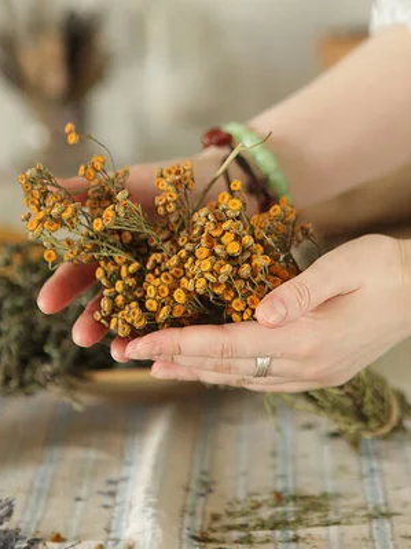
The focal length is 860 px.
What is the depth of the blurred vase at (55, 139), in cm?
184.9
